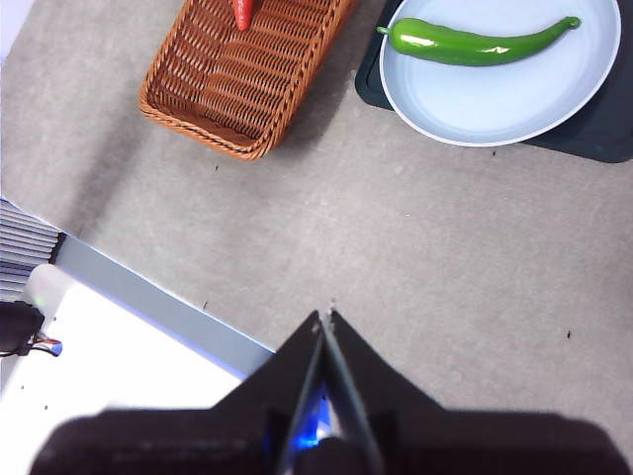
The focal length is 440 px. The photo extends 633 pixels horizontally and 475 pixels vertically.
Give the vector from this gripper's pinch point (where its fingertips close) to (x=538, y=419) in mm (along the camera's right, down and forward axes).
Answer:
(27, -3, -76)

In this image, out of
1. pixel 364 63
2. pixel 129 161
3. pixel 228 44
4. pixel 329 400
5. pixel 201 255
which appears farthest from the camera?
pixel 129 161

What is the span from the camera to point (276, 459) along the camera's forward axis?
0.215 feet

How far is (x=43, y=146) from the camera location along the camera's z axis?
2.132 feet

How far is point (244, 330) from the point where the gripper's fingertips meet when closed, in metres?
0.350

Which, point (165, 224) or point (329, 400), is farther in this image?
point (165, 224)

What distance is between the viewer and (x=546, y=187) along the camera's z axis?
38.5 cm

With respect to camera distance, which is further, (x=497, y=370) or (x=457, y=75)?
(x=457, y=75)

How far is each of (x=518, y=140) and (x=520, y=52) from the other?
0.269ft

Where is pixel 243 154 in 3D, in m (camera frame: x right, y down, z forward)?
(-0.079, -0.080, 0.437)

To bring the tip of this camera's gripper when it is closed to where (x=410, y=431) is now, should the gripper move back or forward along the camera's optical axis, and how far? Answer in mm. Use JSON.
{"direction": "back", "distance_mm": 79}

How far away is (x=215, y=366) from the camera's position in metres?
0.472

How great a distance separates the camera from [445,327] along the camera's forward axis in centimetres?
39.2

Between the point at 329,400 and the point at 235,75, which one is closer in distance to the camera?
the point at 329,400

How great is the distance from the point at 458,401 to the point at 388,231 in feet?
0.530

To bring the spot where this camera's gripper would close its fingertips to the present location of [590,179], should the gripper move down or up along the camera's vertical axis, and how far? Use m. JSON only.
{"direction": "up", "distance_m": 0.073}

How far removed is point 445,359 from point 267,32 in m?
0.408

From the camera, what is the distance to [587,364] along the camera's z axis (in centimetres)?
34.6

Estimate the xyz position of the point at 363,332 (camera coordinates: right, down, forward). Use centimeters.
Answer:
(3.7, 9.1, 41.8)

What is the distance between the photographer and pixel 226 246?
49.6 cm

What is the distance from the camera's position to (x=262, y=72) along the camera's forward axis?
513 mm

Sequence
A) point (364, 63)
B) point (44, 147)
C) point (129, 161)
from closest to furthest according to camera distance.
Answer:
point (364, 63)
point (129, 161)
point (44, 147)

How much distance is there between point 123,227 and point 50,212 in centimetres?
13.7

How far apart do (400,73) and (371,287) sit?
21.1 cm

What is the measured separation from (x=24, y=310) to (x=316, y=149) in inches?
20.79

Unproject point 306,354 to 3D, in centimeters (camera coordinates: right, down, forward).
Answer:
(-0.4, 2.7, 10.1)

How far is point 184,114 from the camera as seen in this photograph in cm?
51.5
